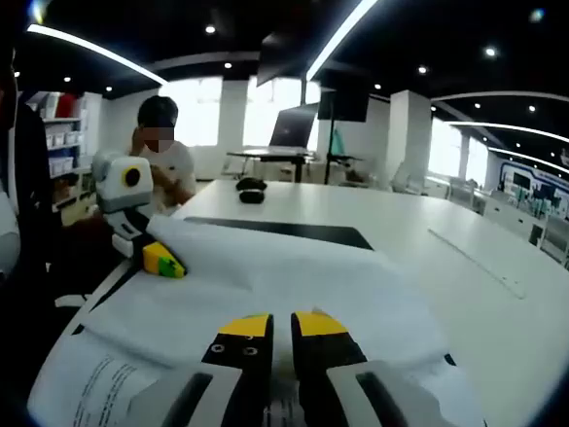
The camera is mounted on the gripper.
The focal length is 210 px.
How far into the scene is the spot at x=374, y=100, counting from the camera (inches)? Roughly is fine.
Around 161 inches.
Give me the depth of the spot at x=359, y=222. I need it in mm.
Around 422 millimeters.
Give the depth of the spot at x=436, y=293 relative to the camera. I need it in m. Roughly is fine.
Around 0.19 meters.
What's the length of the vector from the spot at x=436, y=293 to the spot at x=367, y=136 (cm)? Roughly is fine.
Around 487 centimeters.
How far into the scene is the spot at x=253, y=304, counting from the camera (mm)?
Around 167 millimeters.
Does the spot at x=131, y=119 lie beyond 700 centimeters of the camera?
No.
